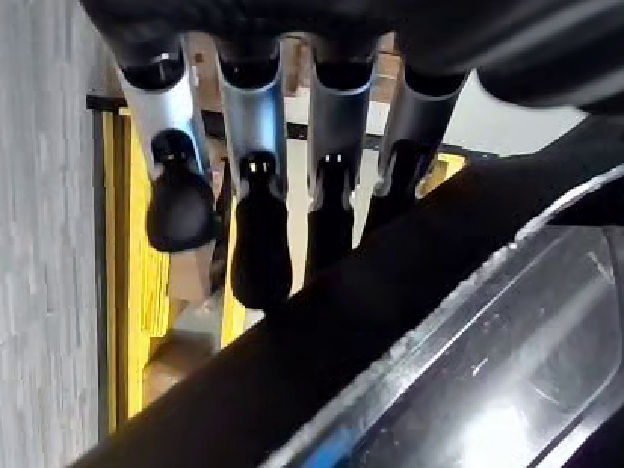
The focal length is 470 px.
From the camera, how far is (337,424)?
0.292 feet

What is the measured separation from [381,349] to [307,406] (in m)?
0.013

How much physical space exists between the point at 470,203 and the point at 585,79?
0.027 meters

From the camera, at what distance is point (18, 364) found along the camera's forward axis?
4.040 feet

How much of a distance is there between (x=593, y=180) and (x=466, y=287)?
2.6 cm

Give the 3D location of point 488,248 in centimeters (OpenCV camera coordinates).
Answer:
(2.6, 0.2, 7.2)

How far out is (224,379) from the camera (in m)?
0.097

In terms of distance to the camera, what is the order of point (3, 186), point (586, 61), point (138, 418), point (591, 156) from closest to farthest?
1. point (586, 61)
2. point (591, 156)
3. point (138, 418)
4. point (3, 186)

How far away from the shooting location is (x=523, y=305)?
20.3 centimetres

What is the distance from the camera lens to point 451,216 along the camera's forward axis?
0.265ft

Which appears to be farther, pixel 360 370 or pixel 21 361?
pixel 21 361

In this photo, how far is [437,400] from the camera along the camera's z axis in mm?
185

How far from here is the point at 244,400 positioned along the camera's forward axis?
0.089 meters

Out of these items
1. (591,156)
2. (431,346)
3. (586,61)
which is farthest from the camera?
(431,346)

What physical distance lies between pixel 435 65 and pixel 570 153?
0.111ft

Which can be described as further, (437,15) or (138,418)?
(138,418)

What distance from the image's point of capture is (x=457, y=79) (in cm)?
8.3

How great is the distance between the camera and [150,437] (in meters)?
0.093

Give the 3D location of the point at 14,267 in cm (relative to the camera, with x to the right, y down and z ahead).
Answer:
(-78.4, 9.0, 118.9)

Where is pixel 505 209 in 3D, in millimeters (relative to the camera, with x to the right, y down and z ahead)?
(30, -4, 77)

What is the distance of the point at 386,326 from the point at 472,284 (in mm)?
14

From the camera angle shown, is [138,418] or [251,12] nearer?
[251,12]
